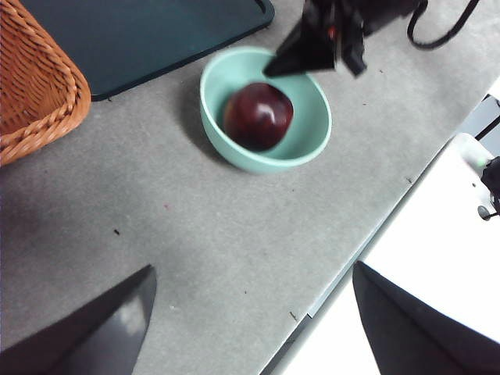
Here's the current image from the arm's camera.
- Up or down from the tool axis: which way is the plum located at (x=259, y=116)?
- For pointing at the plum located at (x=259, y=116), the required vertical shift in the end effector's frame is up.
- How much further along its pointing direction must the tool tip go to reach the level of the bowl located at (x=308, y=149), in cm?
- Ignoring sideways offset, the bowl located at (x=308, y=149) is ahead of the fingertips along the tool axis by 20.9 centimetres.
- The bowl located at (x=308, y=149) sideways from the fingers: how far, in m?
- Seen from the wrist camera, the bowl located at (x=308, y=149) is offset from the fingertips by 0.047 metres right.
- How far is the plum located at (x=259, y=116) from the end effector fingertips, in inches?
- The plum located at (x=259, y=116) lies roughly 8.2 inches from the fingertips.
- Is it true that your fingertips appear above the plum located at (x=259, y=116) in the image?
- No.
